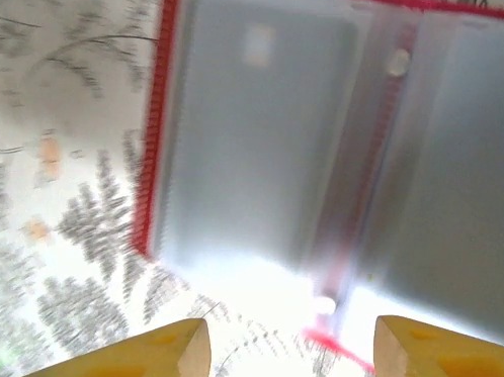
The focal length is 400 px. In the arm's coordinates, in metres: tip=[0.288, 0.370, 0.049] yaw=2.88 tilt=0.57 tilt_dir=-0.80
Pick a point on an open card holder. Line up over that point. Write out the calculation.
Open card holder: pixel (265, 145)
Where the gripper would land: (340, 286)
Gap right in the picture: about -0.025 m
Gap up in the picture: about 0.042 m
Picture right, in the arm's axes = (cos(yaw), sin(yaw)) = (cos(2.88), sin(2.88)) = (-0.966, 0.259)
Picture up, in the arm's axes = (-sin(yaw), cos(yaw)) = (-0.259, -0.966)
Move = gap right * picture right + gap up * picture up = -0.025 * (-0.966, 0.259) + 0.042 * (-0.259, -0.966) = (0.013, -0.047) m
Target = tip + move = (0.288, 0.370) + (0.013, -0.047) = (0.301, 0.323) m
Length of the move = sqrt(0.013^2 + (-0.047)^2) = 0.049 m
Already lined up (within 0.02 m)? 0.049 >= 0.02, so no
